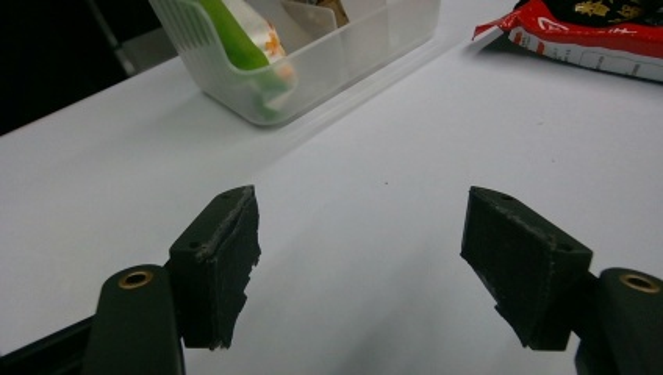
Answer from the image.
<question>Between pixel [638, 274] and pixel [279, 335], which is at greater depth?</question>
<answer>Pixel [279, 335].</answer>
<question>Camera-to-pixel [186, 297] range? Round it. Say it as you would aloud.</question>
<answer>Three inches.</answer>
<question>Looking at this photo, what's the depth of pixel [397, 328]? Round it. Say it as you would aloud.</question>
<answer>Six inches.</answer>
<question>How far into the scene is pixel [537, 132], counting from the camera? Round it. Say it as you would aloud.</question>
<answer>Nine inches.</answer>
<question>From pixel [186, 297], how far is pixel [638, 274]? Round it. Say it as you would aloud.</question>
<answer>Four inches.</answer>
